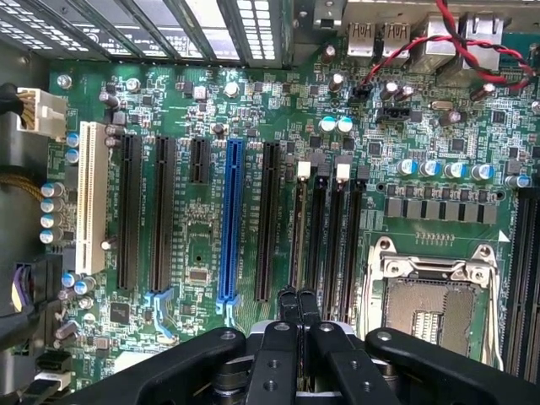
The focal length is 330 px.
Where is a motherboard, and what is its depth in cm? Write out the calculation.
Location: (214, 187)
Edges: (42, 222), (517, 198)
Size in pixels = √((517 - 42)² + (222 - 198)²) = 476 px
Physical size ≈ 27.1 cm
Distance from the camera = focal length × physical size / size in pixels = 330 × 27.1 / 476 = 18.8 cm
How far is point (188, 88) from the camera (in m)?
0.190
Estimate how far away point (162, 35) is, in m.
0.158
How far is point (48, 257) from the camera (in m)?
0.192
